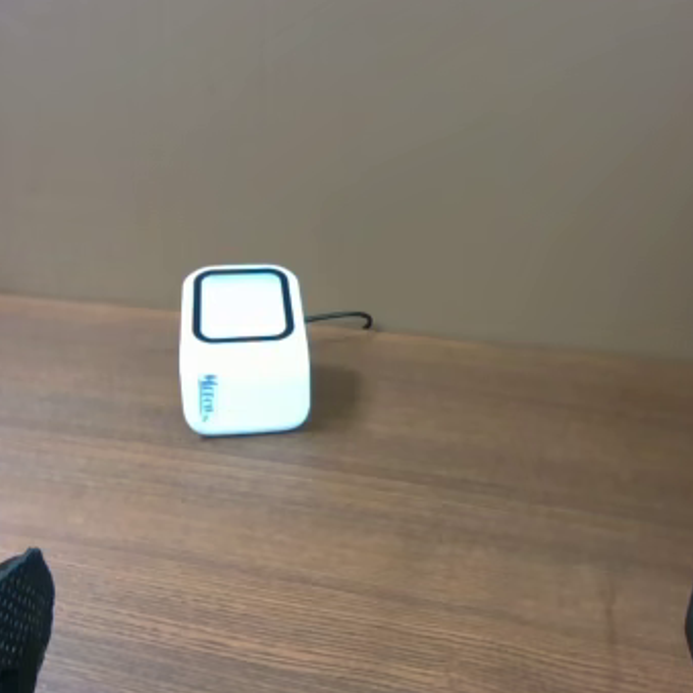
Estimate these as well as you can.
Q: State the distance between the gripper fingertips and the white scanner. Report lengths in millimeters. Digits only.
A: 375
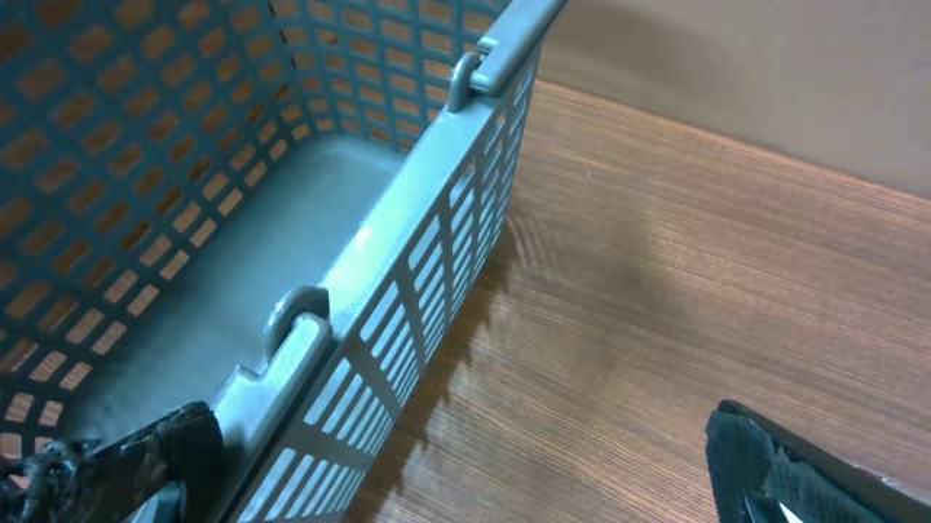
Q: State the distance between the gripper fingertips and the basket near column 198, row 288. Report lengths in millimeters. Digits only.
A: 397
